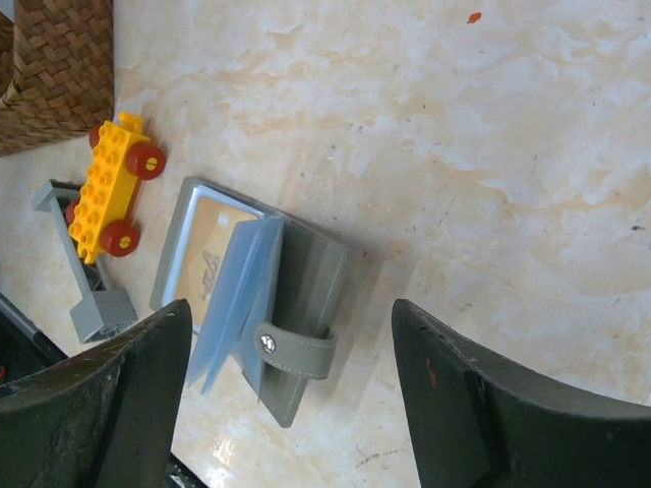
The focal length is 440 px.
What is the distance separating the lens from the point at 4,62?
434mm

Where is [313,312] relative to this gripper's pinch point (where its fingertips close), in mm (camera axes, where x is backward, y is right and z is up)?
(-81, 5, -14)

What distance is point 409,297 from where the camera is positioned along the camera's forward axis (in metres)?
0.245

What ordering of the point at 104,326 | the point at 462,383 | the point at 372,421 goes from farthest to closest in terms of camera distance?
the point at 104,326
the point at 372,421
the point at 462,383

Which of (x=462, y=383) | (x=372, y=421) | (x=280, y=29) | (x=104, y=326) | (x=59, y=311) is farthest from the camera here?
(x=59, y=311)

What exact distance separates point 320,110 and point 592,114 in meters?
0.144

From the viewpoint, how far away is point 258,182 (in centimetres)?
29.2

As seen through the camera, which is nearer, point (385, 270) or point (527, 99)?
point (527, 99)

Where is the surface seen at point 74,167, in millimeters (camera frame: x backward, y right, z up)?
(-379, -223, 68)

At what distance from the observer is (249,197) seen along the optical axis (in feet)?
0.965

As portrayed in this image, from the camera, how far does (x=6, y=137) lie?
0.370m

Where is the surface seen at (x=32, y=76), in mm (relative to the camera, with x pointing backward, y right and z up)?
(-298, -207, 118)

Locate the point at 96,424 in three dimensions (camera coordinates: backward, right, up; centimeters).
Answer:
(-7.5, -4.1, -3.2)

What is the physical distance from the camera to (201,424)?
308 millimetres

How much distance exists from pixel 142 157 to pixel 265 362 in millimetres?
179

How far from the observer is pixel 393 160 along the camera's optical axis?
0.825 ft

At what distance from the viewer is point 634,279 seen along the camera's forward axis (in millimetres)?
201

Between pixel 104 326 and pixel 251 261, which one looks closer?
pixel 251 261

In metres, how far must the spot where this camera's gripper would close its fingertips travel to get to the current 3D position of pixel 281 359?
0.072

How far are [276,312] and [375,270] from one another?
0.202 feet

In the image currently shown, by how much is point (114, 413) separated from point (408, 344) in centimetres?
7.9

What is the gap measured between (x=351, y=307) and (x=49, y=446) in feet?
0.679

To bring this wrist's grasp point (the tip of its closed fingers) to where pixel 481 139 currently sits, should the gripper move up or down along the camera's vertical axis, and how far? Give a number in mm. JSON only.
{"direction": "up", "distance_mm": 75}

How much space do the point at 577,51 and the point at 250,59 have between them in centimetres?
19.3

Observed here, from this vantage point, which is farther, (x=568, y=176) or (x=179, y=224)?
(x=179, y=224)

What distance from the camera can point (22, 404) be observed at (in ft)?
0.204

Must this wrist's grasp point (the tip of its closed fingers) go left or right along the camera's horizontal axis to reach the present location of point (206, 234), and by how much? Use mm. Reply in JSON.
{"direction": "left", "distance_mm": 68}
